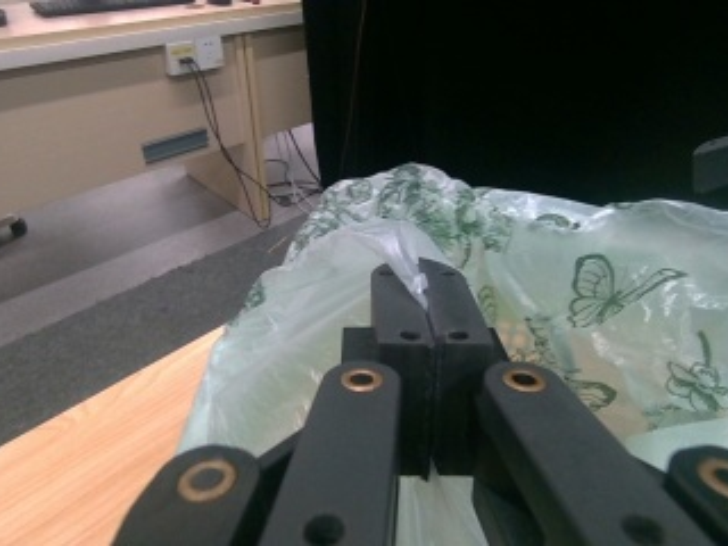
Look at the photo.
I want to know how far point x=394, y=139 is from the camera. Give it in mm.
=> 1564 mm
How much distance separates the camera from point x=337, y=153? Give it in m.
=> 1.614 m
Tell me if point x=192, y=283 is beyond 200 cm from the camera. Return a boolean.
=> false
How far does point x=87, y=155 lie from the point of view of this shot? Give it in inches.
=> 53.1 in
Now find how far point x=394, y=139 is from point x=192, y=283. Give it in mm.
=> 783 mm
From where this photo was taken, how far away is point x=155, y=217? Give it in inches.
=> 73.5 in
